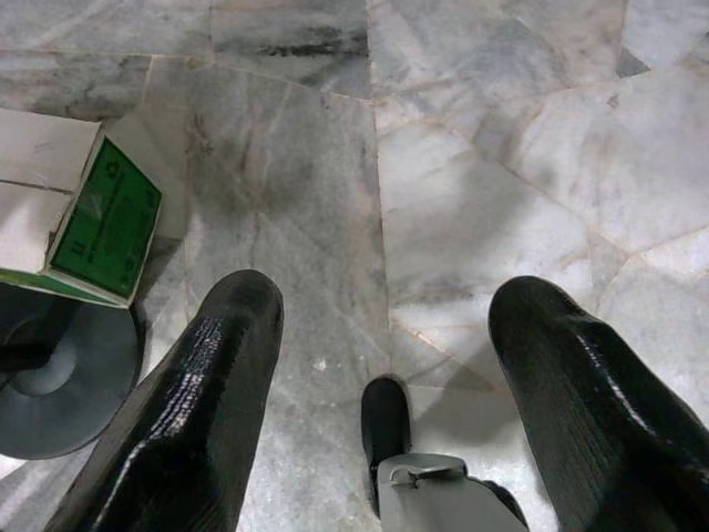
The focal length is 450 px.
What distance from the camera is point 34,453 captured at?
2.182ft

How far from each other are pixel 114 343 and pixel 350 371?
366 millimetres

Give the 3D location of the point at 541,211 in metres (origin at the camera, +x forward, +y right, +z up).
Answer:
(0.721, 0.290, 0.083)

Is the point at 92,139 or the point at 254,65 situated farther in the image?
the point at 254,65

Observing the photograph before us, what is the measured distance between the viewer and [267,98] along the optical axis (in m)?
0.769

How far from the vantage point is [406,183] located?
28.86 inches

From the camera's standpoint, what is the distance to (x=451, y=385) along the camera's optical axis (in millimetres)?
672

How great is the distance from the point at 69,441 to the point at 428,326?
564 millimetres

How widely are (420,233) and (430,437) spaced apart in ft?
1.012

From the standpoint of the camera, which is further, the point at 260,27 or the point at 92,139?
the point at 260,27

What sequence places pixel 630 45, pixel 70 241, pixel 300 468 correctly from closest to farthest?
1. pixel 70 241
2. pixel 300 468
3. pixel 630 45

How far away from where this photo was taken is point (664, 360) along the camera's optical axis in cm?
67.8

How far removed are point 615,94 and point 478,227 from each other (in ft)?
1.087

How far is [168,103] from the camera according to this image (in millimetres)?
778

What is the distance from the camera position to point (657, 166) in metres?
0.731

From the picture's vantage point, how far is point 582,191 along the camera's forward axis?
726 mm

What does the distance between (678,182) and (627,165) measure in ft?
0.274

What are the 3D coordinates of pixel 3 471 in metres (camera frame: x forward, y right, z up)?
(0.676, -0.537, -0.314)

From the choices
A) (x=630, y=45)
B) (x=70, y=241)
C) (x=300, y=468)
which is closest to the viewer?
(x=70, y=241)

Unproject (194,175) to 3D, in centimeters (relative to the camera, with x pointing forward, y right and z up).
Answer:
(75.0, -27.7, 14.6)

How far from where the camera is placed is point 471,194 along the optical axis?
727 mm

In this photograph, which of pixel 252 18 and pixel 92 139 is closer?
pixel 92 139

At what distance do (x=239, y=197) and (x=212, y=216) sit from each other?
0.179ft
